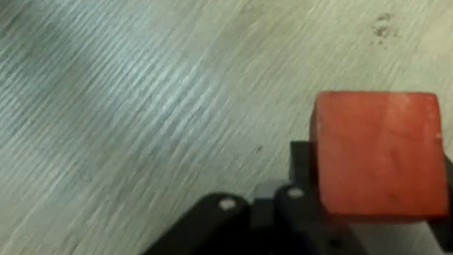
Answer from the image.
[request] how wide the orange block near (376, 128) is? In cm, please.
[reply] 3.9
